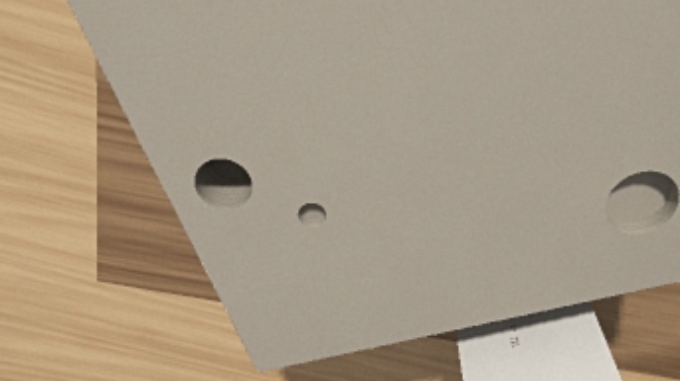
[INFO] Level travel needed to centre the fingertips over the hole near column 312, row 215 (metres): 0.018
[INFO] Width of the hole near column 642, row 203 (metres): 0.019
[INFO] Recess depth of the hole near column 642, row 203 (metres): 0.006
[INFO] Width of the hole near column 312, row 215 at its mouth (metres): 0.007
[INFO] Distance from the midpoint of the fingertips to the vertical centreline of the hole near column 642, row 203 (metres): 0.072
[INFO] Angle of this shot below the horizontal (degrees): 61
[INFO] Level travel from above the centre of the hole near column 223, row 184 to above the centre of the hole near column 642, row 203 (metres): 0.107
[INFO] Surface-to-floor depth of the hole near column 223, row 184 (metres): 0.017
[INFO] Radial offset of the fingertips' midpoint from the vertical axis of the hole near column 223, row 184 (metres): 0.041
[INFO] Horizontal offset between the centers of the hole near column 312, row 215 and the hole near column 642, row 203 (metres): 0.085
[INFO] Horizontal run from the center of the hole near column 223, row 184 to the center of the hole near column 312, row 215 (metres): 0.024
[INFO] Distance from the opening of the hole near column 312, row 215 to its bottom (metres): 0.004
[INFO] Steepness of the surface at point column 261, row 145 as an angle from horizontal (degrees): 0
